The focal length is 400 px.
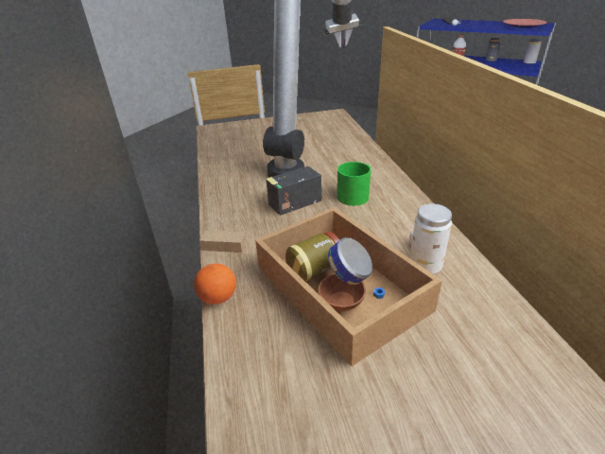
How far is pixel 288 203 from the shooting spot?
3.313ft

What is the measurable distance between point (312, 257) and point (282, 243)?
9.8cm

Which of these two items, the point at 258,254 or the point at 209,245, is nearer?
the point at 258,254

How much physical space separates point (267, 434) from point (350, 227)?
437mm

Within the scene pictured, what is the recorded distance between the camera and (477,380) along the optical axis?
0.62 meters

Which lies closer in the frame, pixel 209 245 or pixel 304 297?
pixel 304 297

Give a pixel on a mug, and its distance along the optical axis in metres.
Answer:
[354, 185], 1.005 metres

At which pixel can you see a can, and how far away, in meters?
(350, 261), 0.716 meters

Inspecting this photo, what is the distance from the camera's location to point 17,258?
670 mm

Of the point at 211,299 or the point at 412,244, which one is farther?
the point at 412,244

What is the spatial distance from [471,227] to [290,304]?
65.9 centimetres

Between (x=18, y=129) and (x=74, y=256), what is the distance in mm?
292

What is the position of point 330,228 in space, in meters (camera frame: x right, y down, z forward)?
(0.063, 0.003, 0.909)

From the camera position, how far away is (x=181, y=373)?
1658 millimetres

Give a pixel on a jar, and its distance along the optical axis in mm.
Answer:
(311, 255), 771 mm

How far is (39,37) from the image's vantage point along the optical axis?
0.90 meters

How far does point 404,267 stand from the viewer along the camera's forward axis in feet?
2.46

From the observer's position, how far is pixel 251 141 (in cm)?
140.8

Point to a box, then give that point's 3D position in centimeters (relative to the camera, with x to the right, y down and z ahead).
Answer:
[294,190], at (-2.0, -9.0, 99.9)

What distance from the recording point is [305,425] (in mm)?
571

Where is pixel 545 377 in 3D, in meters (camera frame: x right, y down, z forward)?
(0.372, 0.231, 0.617)
